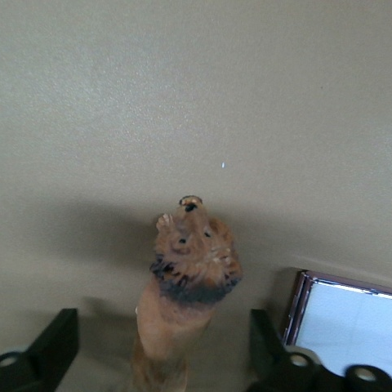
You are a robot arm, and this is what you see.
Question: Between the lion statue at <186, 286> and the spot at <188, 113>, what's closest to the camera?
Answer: the lion statue at <186, 286>

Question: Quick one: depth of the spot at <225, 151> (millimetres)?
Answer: 169 mm

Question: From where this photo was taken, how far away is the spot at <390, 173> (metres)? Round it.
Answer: 0.18 m

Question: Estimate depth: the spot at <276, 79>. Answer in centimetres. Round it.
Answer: 17 cm

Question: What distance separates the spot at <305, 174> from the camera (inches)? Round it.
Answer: 7 in

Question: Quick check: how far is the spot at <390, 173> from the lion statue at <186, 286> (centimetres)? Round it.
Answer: 14 cm

